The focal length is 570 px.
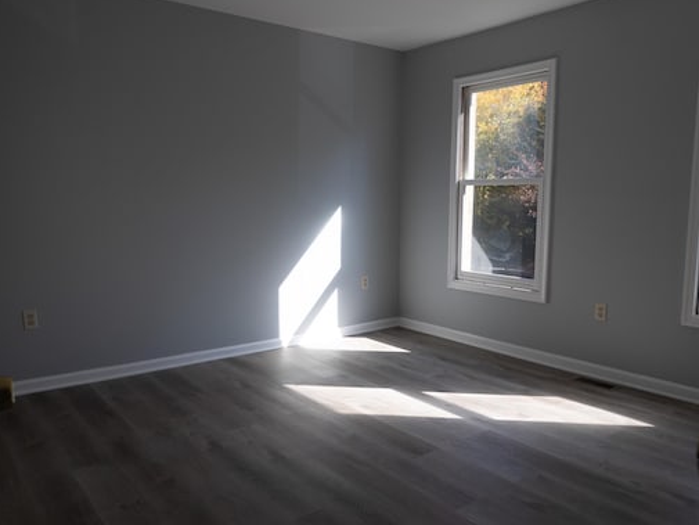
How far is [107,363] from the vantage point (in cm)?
371

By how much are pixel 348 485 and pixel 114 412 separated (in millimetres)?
1509

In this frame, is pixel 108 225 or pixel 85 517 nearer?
pixel 85 517

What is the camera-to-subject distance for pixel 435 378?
3788 mm

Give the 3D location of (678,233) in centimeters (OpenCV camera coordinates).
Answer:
(194, -17, 340)

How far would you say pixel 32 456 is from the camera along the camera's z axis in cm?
260

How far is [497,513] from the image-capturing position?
218 centimetres

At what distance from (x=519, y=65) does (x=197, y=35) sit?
2260 mm

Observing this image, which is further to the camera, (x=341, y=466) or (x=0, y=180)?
(x=0, y=180)

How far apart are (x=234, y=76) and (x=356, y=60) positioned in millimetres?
1162

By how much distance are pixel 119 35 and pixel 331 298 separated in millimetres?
2492

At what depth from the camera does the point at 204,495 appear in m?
2.28

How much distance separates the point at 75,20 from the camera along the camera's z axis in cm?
342

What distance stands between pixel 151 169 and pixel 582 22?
9.72ft

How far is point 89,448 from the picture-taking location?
8.85ft

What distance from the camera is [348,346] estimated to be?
4593 mm

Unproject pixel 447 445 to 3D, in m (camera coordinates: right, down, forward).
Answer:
(0.47, 0.88, 2.77)

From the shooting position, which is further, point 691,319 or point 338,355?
point 338,355

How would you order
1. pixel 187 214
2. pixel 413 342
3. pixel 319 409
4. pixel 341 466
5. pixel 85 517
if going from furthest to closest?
pixel 413 342, pixel 187 214, pixel 319 409, pixel 341 466, pixel 85 517

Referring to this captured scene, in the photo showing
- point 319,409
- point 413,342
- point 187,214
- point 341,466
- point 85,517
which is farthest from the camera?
point 413,342

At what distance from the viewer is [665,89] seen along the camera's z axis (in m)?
3.39

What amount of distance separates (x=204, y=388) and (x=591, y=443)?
87.2 inches

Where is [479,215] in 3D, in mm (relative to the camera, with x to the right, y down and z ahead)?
(1042, -376, 4614)
